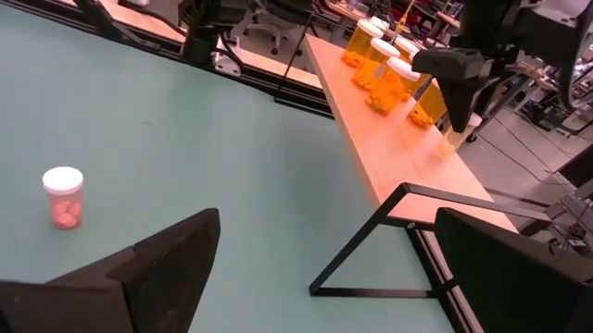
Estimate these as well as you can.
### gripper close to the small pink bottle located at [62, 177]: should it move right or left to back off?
right

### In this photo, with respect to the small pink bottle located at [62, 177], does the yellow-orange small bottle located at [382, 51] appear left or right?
right

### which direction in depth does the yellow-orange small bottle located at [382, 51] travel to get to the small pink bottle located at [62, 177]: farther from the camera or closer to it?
closer

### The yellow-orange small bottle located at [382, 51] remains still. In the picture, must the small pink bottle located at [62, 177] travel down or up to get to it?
up

